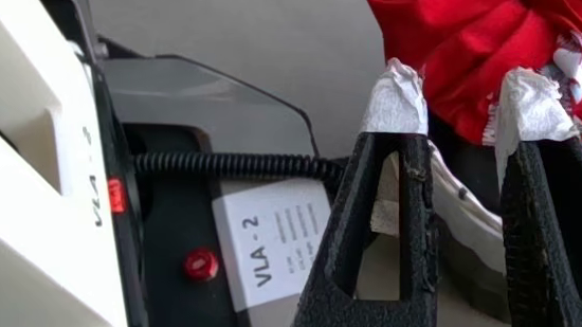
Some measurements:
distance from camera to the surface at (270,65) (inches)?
38.6 inches
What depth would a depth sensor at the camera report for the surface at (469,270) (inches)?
29.5 inches
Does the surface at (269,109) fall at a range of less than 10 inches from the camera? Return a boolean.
false
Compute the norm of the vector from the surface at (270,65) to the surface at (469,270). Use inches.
16.2 inches
